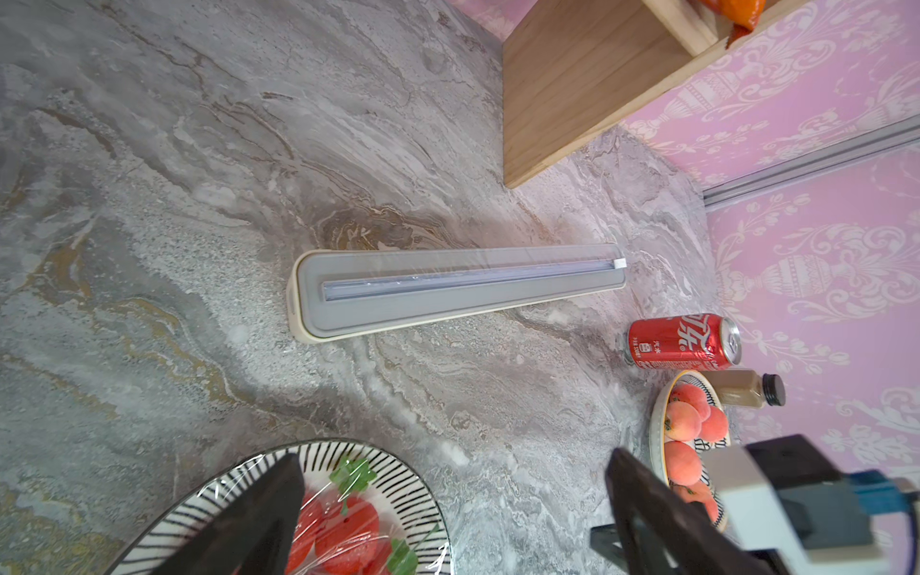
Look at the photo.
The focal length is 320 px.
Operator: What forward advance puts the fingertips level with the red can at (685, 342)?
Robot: 0.261 m
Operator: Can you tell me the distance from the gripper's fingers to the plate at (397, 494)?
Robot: 0.174 m
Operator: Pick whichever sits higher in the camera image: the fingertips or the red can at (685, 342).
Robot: the red can at (685, 342)
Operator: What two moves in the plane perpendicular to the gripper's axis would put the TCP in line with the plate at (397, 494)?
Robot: left: 0.043 m / down: 0.147 m
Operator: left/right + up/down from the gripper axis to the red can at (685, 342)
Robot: right: 0.282 m / down: 0.153 m
